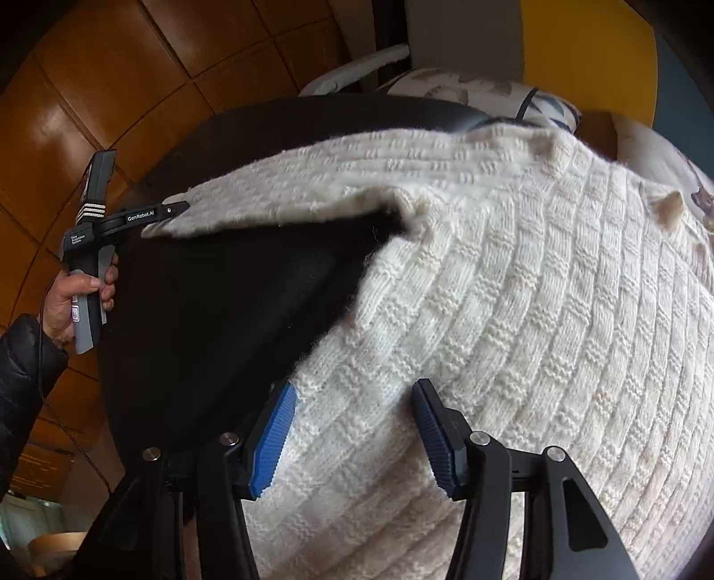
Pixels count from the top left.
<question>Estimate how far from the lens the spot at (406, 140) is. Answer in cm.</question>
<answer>20.5 centimeters</answer>
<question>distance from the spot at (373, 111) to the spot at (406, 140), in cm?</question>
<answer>13.6 centimeters</answer>
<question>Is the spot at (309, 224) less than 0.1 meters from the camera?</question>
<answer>no</answer>
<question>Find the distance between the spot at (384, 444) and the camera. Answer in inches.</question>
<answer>4.4 inches</answer>
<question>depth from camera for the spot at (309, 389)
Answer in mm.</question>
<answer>133 millimeters</answer>
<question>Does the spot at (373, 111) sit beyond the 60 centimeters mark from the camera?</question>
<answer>no</answer>
